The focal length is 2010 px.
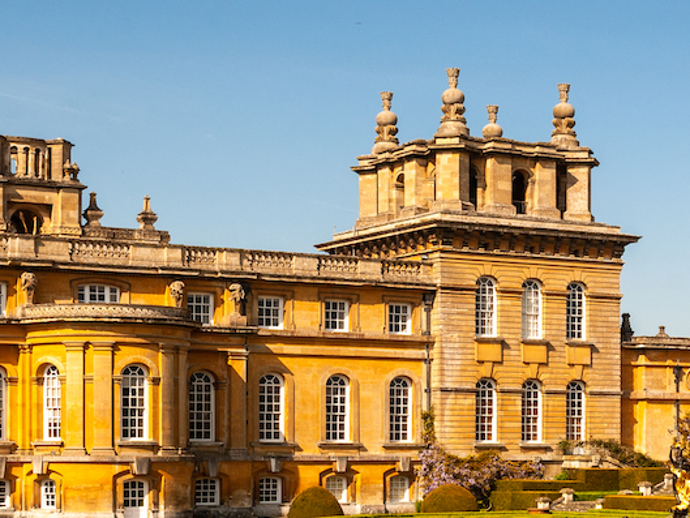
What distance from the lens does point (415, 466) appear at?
55.4 metres

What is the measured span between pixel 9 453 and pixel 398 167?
15718 mm

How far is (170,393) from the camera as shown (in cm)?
4935

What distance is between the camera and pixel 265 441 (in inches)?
2119

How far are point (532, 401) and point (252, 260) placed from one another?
942 cm

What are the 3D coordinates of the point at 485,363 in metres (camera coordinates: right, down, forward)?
(4.00, 2.96, 56.75)

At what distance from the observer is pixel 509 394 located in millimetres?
56931

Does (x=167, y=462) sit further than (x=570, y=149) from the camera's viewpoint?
No

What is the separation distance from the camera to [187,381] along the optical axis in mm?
51211

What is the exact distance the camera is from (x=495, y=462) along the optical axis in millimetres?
53685

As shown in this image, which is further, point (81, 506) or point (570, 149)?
point (570, 149)

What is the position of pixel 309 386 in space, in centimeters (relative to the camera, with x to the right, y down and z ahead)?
(-95, 348, 5480)

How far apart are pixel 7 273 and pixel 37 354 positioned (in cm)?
246

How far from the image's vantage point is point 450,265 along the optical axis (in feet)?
185

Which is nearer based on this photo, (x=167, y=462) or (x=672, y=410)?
(x=167, y=462)

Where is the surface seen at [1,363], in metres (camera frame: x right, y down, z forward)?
(-8.48, 2.59, 50.30)

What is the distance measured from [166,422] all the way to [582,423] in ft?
47.8

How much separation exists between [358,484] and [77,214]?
54.8 feet

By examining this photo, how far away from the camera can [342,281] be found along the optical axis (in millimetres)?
55433

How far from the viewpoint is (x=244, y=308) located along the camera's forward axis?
5376 centimetres

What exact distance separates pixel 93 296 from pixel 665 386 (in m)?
18.7
